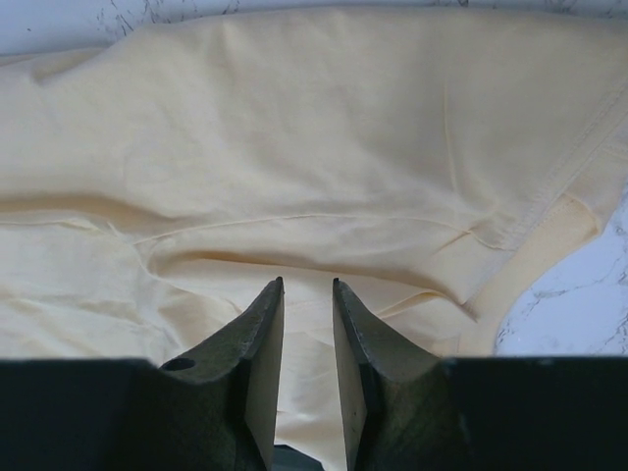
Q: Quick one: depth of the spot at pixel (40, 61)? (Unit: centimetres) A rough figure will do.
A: 19cm.
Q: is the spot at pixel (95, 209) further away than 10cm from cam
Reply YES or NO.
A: YES.
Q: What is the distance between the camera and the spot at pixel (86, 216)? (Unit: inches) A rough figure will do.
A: 9in.
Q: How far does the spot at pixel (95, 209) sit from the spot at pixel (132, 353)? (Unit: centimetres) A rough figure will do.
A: 17cm.
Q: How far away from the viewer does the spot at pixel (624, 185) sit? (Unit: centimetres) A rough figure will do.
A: 18cm.
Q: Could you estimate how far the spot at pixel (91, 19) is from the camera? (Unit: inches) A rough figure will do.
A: 7in.
